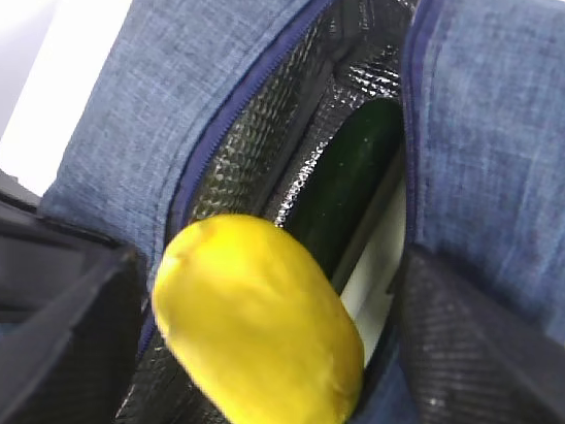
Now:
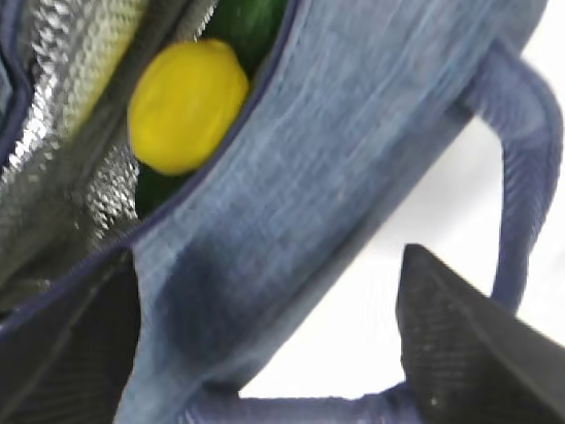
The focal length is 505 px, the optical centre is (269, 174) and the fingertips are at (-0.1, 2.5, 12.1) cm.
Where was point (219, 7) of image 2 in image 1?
[321, 158]
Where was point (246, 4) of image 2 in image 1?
[348, 158]
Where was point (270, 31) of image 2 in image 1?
[373, 182]
